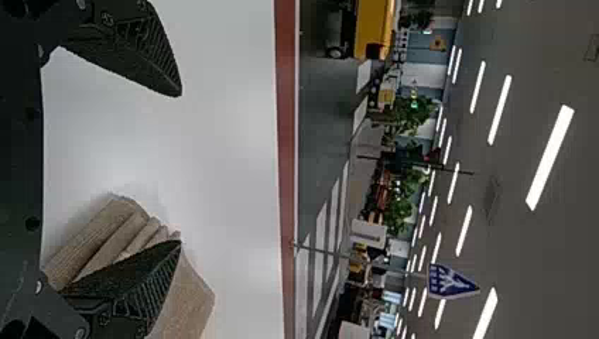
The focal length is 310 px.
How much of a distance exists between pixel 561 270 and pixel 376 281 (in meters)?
7.550

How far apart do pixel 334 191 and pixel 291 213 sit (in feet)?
7.179

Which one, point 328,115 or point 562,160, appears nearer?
point 562,160

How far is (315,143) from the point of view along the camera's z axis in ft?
13.454

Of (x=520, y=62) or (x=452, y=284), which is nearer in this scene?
(x=452, y=284)

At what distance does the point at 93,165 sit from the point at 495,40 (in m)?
8.285

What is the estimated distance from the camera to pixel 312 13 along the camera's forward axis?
3.272 metres

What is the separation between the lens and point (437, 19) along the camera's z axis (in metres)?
12.275

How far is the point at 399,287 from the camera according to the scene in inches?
413.60

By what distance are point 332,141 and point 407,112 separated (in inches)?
184.27

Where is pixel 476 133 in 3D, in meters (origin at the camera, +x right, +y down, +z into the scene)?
(4.095, -0.805, 7.030)

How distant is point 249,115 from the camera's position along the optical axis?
0.514 metres

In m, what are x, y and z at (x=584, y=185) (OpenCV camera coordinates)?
(2.652, 0.163, 2.825)

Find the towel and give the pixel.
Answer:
[188, 300]

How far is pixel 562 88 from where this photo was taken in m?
3.473

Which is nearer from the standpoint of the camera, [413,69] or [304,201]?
[304,201]

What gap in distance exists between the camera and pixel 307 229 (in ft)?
14.302

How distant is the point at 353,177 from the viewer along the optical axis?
771.3 cm
